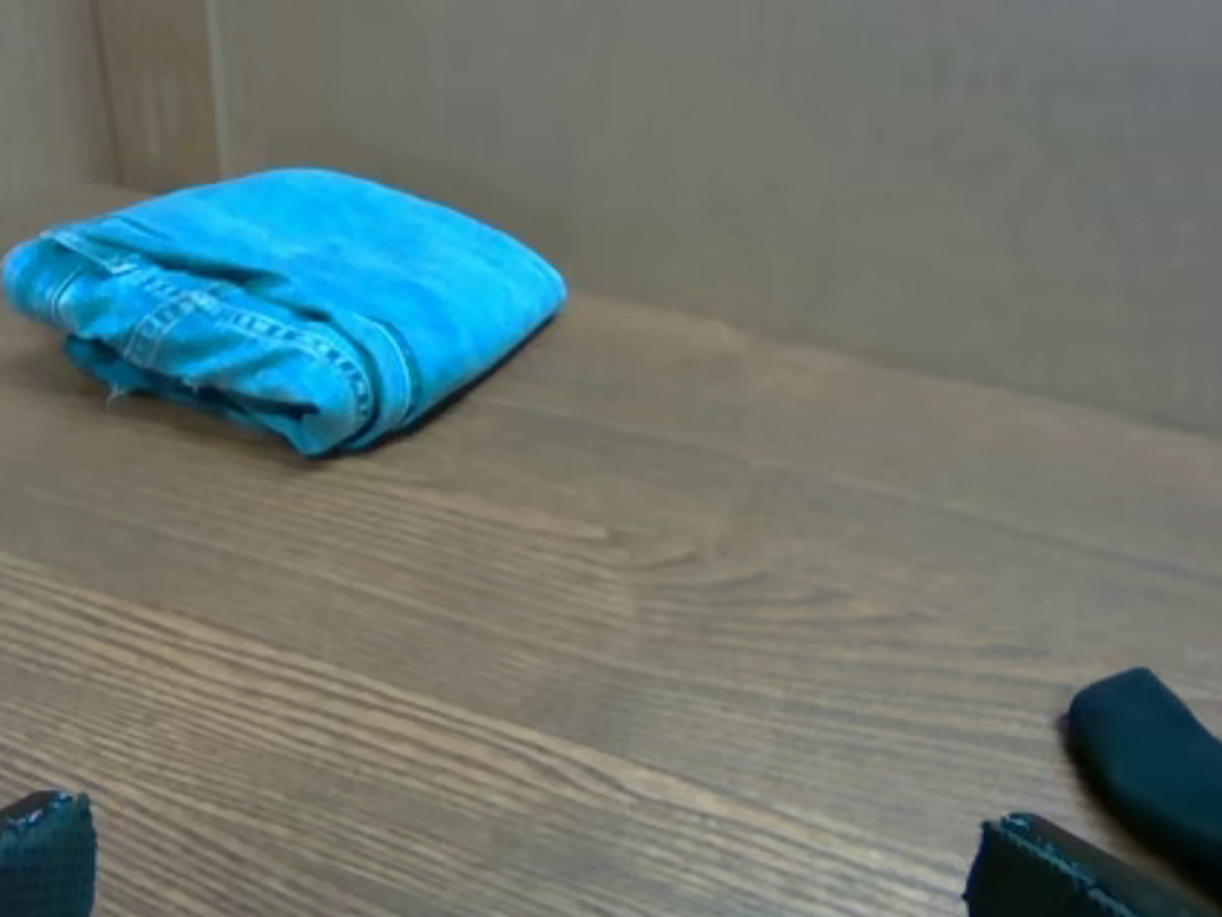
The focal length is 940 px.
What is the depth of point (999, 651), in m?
0.375
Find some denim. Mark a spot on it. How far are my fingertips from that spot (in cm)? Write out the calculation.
Where the fingertips would meet: at (532, 850), depth: about 9.5 cm
Denim: at (286, 297), depth: about 42.8 cm
Forward = object depth - fingertip depth = 42.8 - 9.5 = 33.3 cm
Right of the fingertips: about -11.7 cm
Down from the fingertips: about -13.6 cm
Straight-line distance = sqrt(forward^2 + right^2 + down^2) = sqrt(33.3^2 + (-11.7)^2 + (-13.6)^2) = 37.8 cm
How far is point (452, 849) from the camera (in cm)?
27.5
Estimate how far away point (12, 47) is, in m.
0.606
